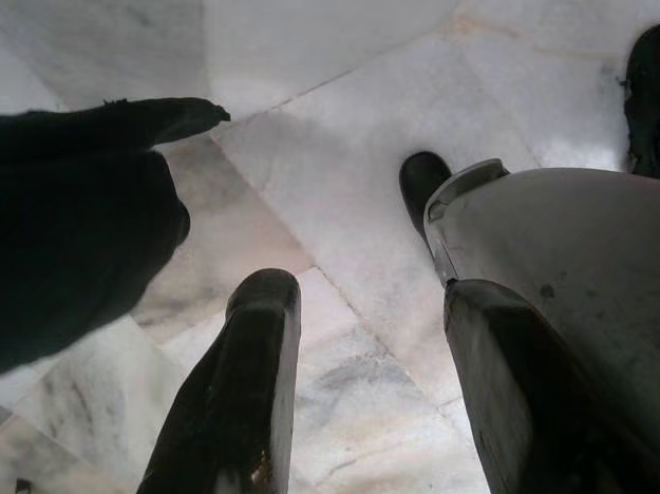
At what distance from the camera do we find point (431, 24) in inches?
20.94

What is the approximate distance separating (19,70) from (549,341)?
77.7 cm

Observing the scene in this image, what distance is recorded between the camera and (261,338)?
0.068 metres

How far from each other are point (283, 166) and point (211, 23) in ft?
0.670

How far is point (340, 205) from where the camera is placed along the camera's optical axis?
60.3cm

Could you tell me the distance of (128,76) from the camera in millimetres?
597

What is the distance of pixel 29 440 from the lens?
834 mm

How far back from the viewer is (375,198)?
596 millimetres

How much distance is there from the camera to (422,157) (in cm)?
56.4

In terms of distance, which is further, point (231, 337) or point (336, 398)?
point (336, 398)

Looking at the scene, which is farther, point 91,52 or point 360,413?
point 360,413

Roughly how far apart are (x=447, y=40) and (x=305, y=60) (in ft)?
0.594

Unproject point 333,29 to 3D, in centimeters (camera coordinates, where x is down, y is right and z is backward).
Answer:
(-27.7, 0.4, -54.4)

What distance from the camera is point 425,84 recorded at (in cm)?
55.2

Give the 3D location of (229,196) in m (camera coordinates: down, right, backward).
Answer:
(-0.072, -0.144, -0.620)

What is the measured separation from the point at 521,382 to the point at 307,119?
0.554 metres

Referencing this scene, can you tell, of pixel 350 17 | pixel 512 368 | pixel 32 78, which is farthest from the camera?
pixel 32 78
